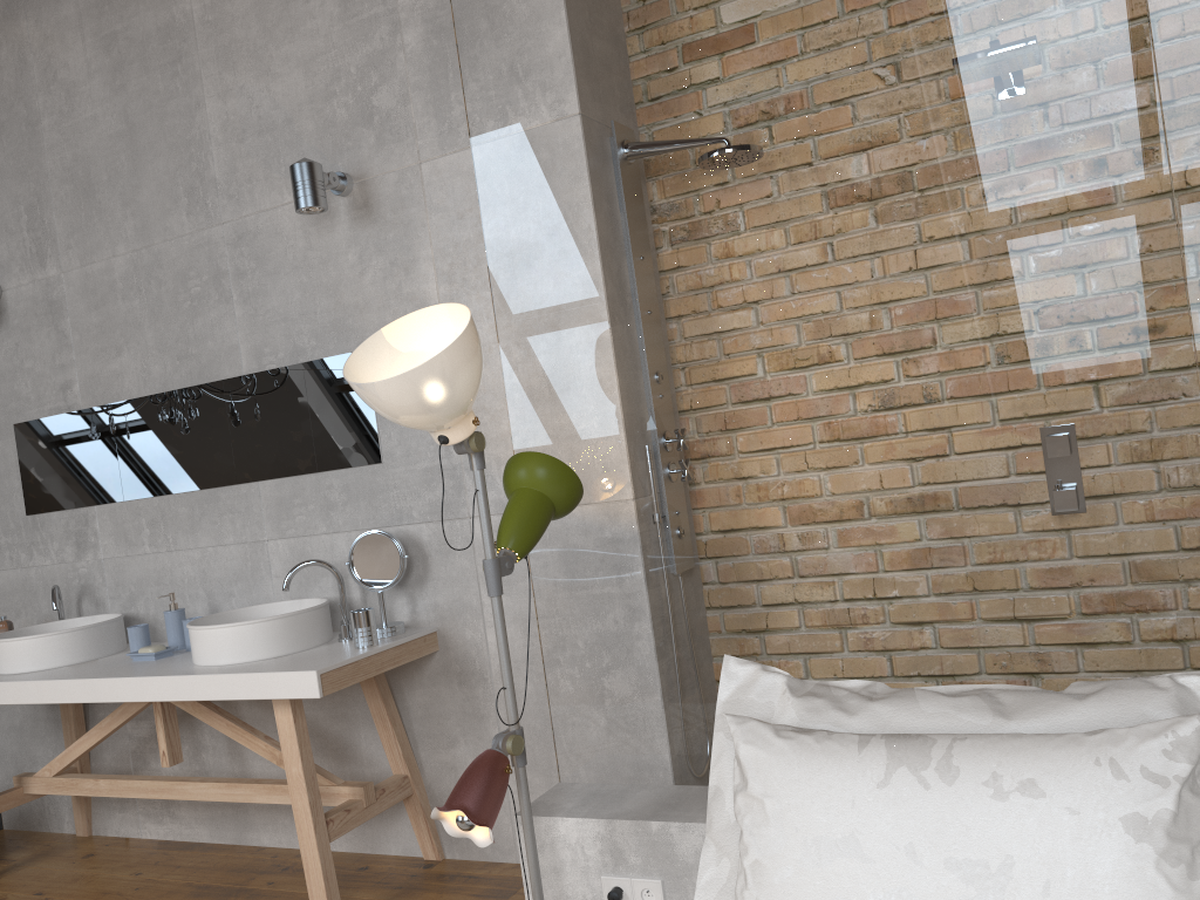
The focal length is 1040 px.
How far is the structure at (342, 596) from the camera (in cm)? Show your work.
Edges: (283, 581), (351, 637)
True size ≈ 28.9 cm
Size in the image = sqrt((351 - 283)^2 + (637 - 581)^2) = 88 px
Distance from the camera = focal length * true size / size in the image = 1040 * 28.9 / 88 = 341.5 cm
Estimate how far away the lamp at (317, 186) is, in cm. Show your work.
Edges: (291, 184), (353, 184)
True size ≈ 19.8 cm
Size in the image = 353 - 291 = 62 px
Distance from the camera = focal length * true size / size in the image = 1040 * 19.8 / 62 = 332.1 cm
